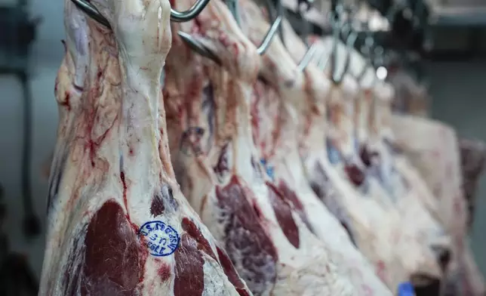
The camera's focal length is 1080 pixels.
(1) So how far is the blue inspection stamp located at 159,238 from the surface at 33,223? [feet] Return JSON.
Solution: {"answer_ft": 2.0}
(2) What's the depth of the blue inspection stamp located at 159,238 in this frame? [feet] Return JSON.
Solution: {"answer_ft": 5.0}
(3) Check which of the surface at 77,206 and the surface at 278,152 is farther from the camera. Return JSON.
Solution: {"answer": "surface at 278,152"}
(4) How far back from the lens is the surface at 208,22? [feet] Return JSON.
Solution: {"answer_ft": 6.0}
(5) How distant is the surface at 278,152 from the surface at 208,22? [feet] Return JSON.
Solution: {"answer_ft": 1.3}
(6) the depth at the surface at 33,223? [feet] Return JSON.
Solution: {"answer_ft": 6.7}
